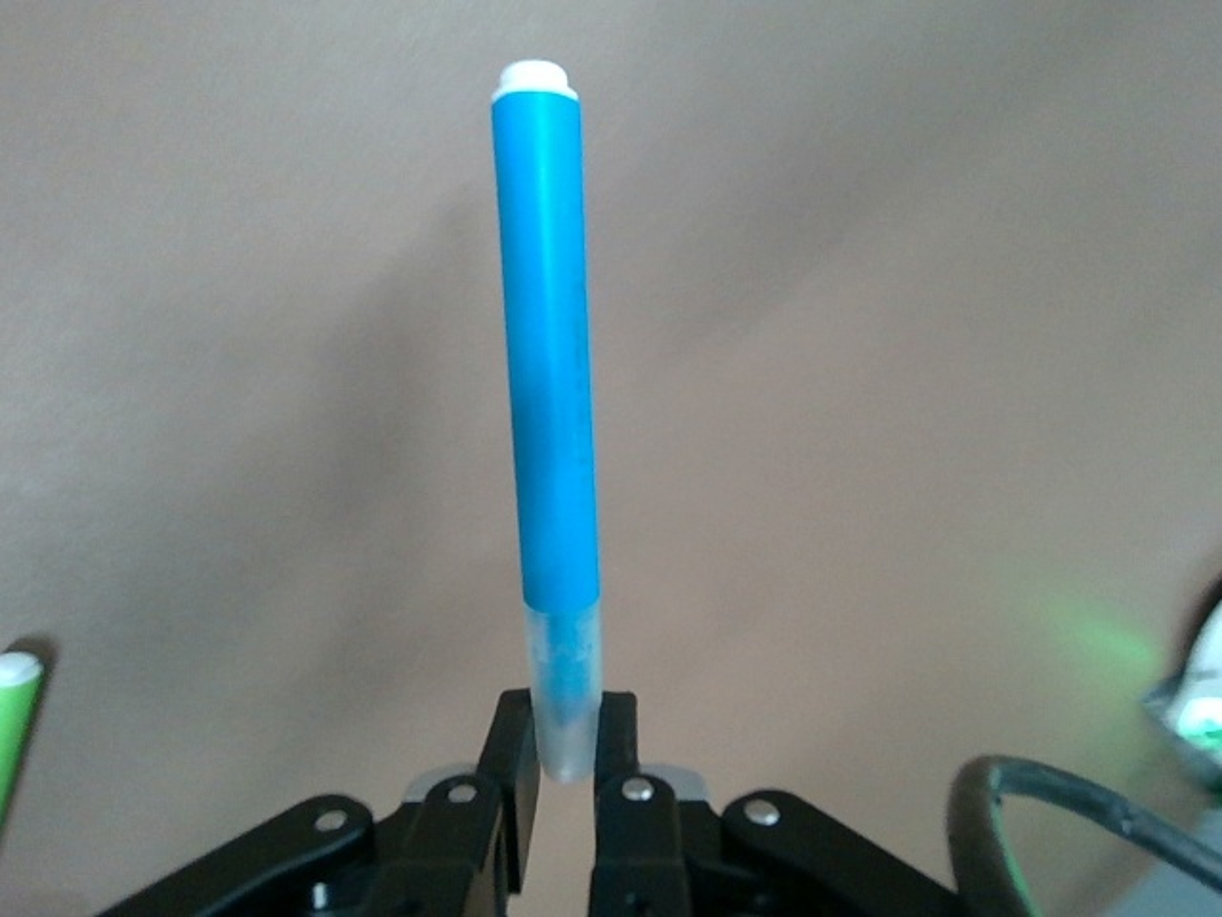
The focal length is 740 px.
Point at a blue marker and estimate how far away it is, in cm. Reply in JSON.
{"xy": [537, 109], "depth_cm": 11.0}
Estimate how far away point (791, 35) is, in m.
0.27
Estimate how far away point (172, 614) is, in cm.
27.7
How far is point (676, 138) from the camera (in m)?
0.27
